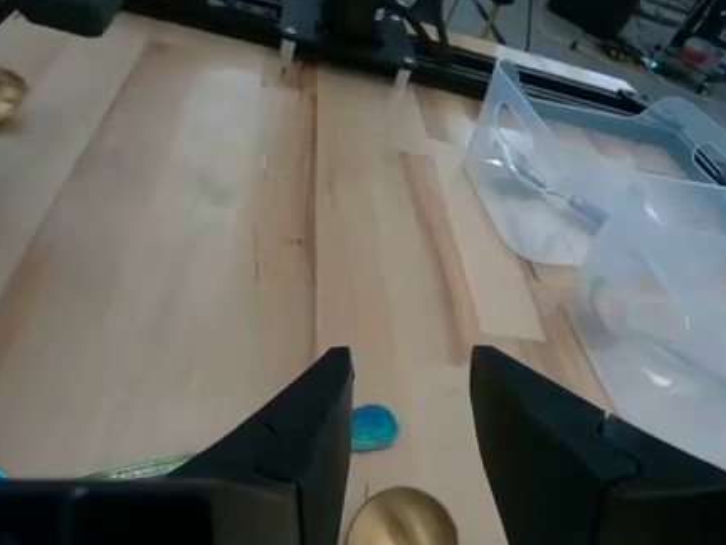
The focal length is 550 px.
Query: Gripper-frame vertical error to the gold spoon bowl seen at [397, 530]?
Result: Down: 0.099 metres.
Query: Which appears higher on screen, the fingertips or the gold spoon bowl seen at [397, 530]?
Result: The fingertips.
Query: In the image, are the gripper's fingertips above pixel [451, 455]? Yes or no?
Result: Yes.
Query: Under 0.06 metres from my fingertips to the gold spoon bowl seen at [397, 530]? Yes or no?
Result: No.
